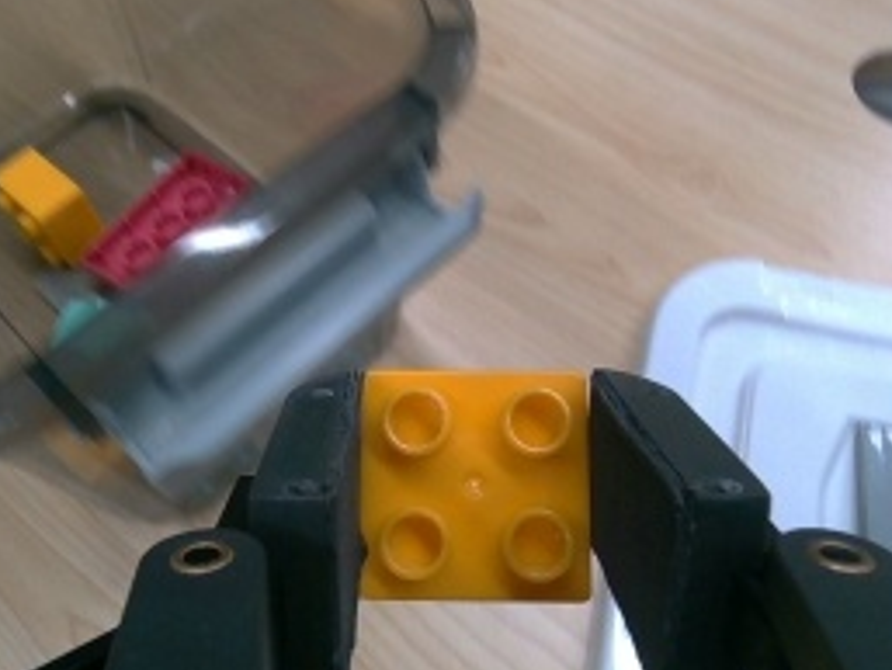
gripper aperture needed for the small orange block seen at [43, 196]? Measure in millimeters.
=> ~27 millimeters.
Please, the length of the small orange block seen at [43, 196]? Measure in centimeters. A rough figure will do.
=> ~4 centimeters.
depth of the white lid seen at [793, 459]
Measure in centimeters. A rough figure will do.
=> ~25 centimeters.
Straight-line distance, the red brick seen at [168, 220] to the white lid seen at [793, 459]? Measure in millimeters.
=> ~239 millimeters.
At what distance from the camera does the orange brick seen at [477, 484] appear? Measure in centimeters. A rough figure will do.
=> ~10 centimeters.
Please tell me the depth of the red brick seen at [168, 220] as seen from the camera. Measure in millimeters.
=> ~289 millimeters.
